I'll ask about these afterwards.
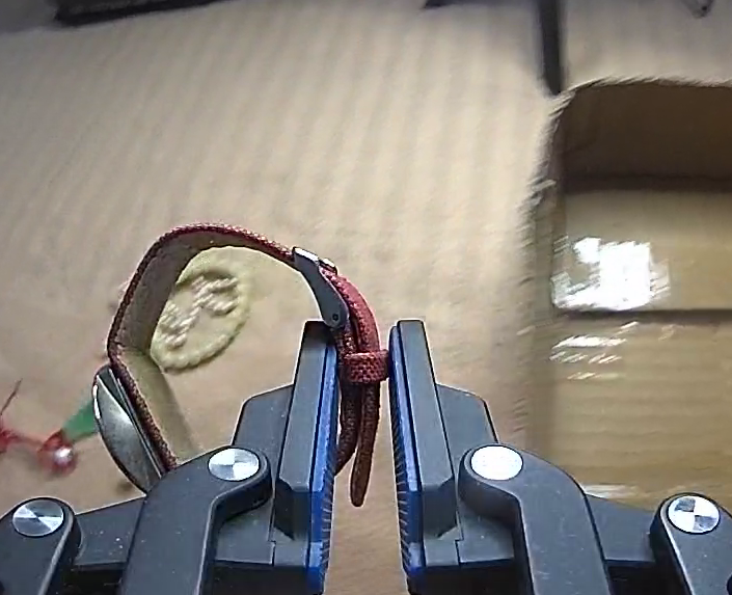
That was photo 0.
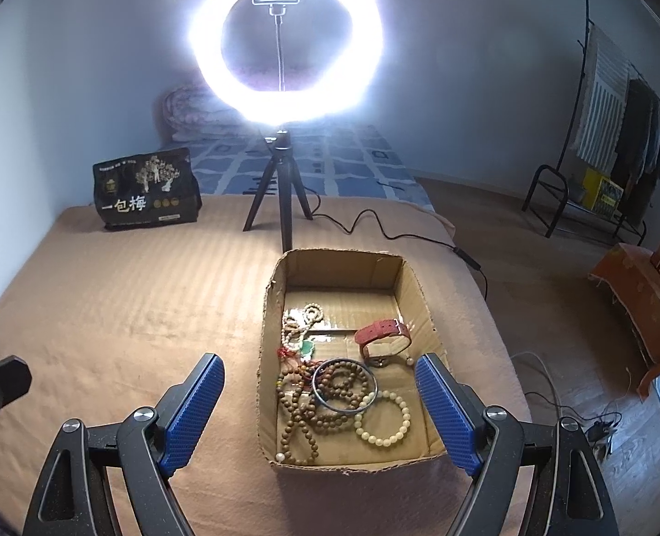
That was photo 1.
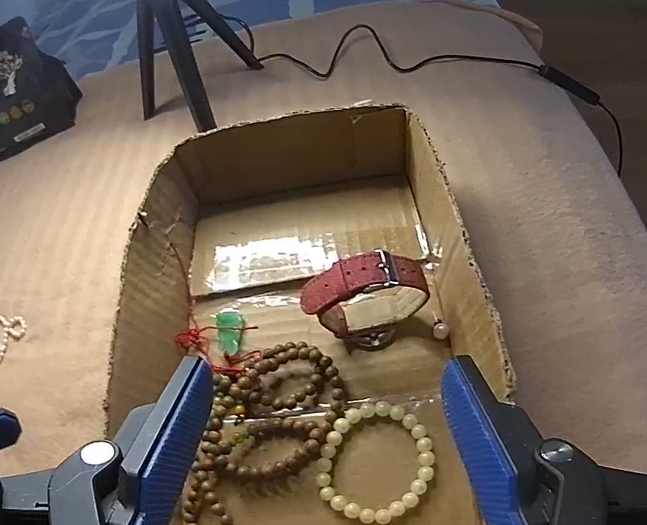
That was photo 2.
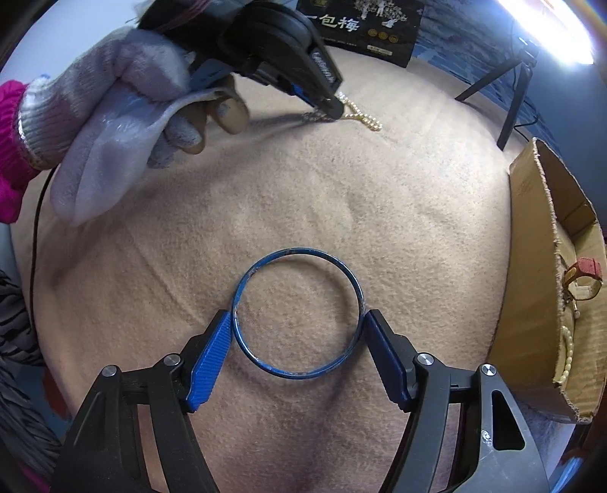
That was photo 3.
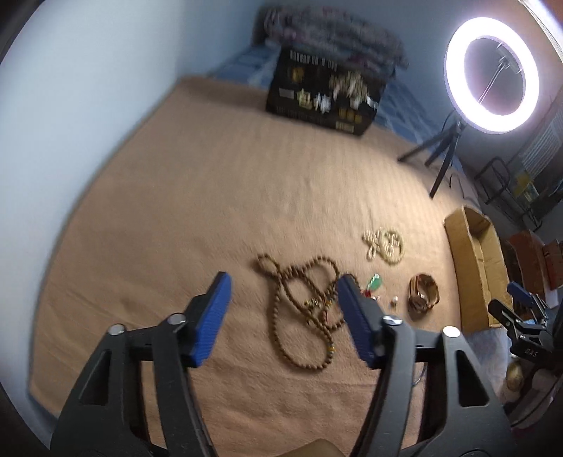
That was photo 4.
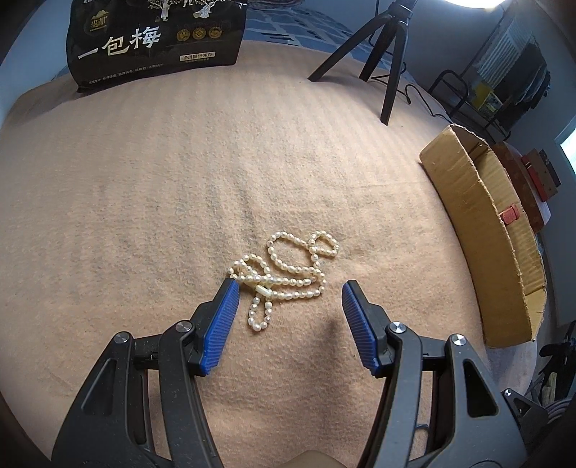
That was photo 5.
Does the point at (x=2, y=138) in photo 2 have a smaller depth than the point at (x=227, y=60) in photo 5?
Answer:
no
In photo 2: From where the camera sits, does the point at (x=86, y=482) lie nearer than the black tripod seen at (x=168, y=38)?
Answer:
yes
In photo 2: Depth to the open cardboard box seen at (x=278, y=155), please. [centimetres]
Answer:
29.9
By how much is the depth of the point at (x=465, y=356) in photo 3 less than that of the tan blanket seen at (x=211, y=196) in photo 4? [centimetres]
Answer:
17.1
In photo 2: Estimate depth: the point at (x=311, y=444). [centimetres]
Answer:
21.6
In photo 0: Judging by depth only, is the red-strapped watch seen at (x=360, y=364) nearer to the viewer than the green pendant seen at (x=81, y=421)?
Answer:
yes
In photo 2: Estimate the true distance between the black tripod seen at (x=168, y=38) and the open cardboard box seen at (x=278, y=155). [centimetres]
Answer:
15.3
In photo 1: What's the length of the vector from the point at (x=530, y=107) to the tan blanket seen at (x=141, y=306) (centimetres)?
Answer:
223.5
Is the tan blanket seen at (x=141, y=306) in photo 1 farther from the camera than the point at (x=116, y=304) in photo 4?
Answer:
yes
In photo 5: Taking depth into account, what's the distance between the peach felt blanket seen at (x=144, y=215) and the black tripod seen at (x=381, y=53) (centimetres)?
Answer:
38.4
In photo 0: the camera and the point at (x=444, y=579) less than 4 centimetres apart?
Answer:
no
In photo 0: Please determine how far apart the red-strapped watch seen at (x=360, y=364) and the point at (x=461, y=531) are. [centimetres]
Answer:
4.5
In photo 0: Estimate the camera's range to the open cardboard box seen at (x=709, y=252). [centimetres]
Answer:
27.6
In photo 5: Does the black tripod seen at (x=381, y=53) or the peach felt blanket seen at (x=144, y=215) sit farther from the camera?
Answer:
black tripod
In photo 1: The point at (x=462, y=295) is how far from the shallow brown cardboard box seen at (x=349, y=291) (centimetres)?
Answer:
19.3
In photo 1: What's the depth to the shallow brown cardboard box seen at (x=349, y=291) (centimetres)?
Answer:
39.4
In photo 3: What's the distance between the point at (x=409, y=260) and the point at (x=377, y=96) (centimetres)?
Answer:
21.5
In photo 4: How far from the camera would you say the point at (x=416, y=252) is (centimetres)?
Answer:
31.8
